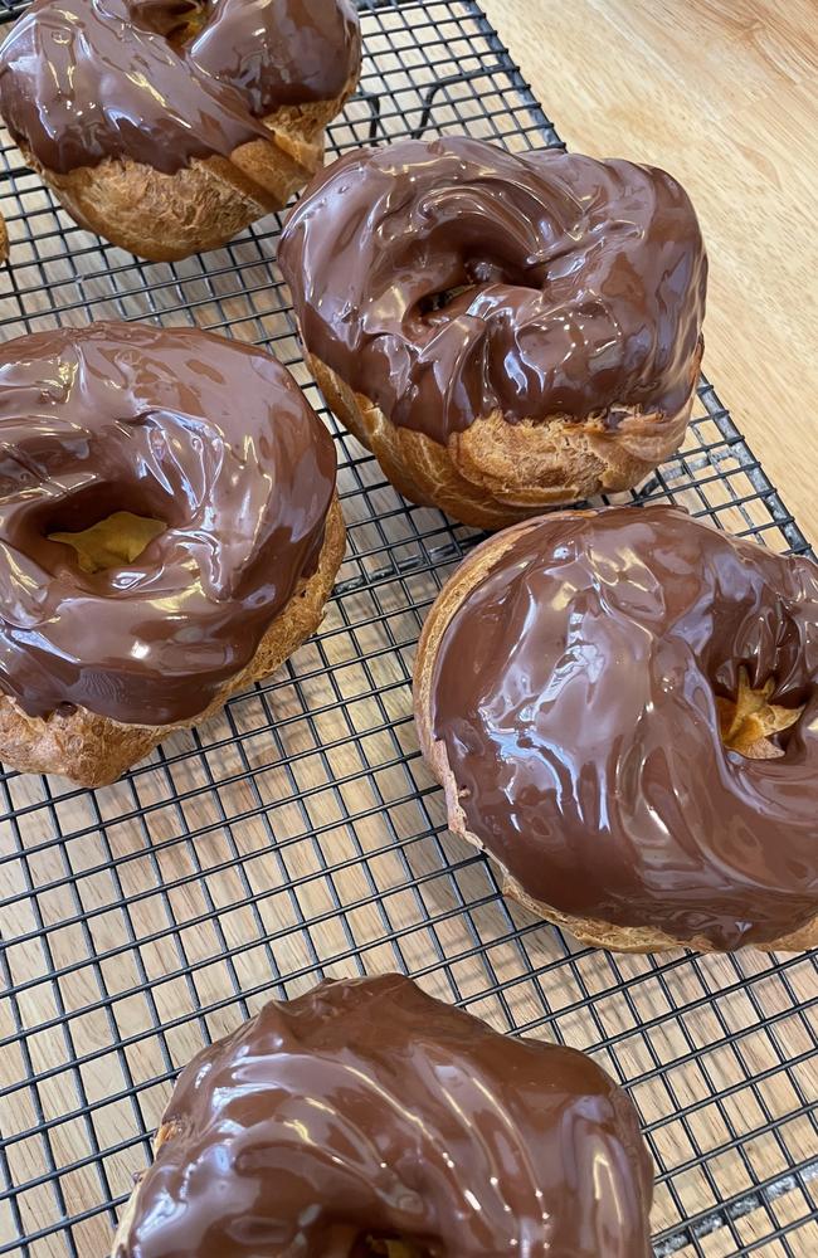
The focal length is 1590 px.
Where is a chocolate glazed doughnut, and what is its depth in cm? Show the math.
Position in the image: (498, 317)
Edge pixels: (283, 238), (691, 389)
Size in pixels = √((691 - 283)² + (389 - 238)²) = 435 px
Real size ≈ 9.0 cm
Depth = focal length × real size / size in pixels = 1590 × 9.0 / 435 = 32.9 cm
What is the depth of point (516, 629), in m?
0.30
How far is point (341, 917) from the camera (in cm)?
32.8
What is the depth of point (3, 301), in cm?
38.1
